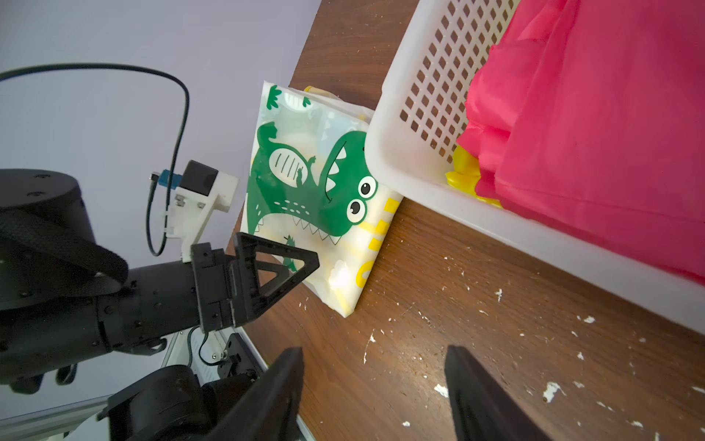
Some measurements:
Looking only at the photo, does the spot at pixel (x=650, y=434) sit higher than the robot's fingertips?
No.

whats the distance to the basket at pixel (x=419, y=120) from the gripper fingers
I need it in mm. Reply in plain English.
About 179 mm.

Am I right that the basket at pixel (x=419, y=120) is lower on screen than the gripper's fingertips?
No.

